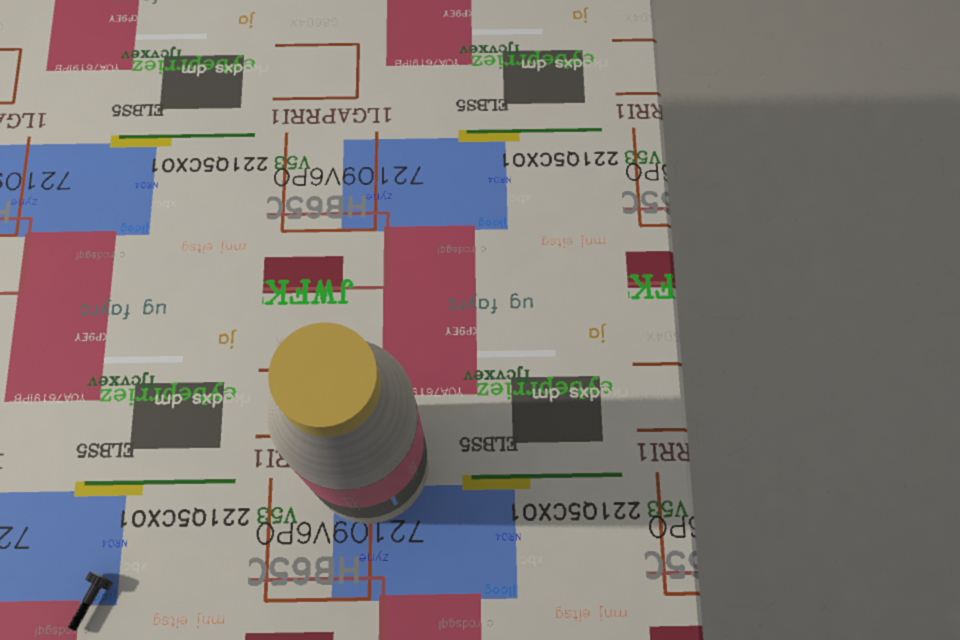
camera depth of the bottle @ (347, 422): 0.30 m
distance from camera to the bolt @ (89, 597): 0.40 m
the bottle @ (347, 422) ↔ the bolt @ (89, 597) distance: 0.17 m
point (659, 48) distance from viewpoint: 1.21 m
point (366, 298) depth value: 0.44 m
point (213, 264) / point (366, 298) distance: 0.07 m
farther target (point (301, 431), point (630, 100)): Point (630, 100)
